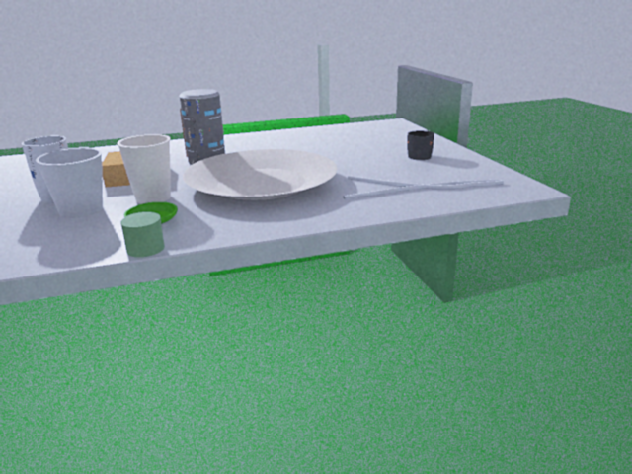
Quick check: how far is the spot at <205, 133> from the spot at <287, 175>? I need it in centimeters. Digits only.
15.9
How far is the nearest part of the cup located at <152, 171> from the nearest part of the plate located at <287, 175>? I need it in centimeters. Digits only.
1.8
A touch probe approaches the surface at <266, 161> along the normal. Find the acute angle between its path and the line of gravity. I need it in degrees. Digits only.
22
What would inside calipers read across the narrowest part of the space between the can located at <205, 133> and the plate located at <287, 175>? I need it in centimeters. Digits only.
1.1
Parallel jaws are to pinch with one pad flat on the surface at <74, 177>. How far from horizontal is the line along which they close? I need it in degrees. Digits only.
9
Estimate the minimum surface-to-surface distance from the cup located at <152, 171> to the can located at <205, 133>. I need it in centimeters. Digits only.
11.0
